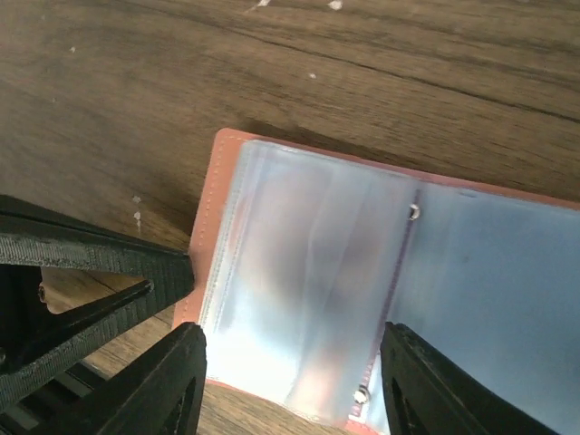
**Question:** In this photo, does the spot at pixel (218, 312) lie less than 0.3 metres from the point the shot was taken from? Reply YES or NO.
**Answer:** YES

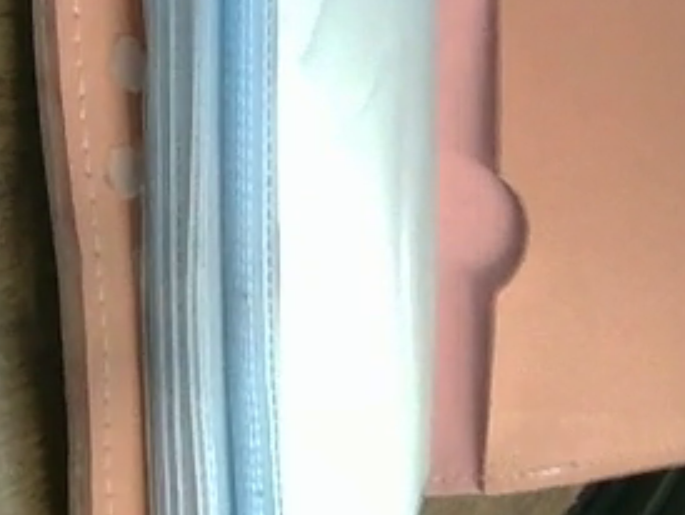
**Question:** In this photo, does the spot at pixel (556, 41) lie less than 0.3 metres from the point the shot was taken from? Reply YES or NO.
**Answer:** YES

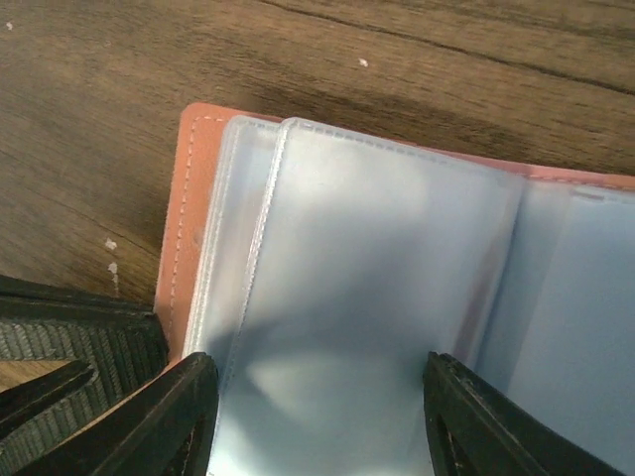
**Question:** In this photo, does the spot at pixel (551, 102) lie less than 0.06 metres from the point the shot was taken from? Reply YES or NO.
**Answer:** NO

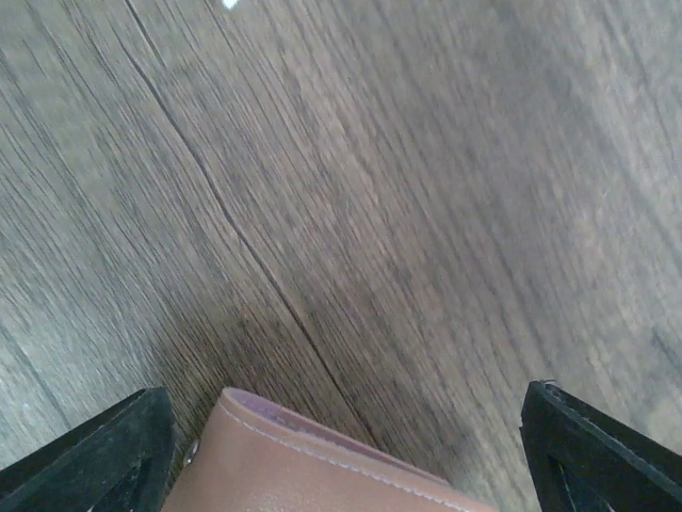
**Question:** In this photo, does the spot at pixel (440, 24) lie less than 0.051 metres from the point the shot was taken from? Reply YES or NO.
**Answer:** NO

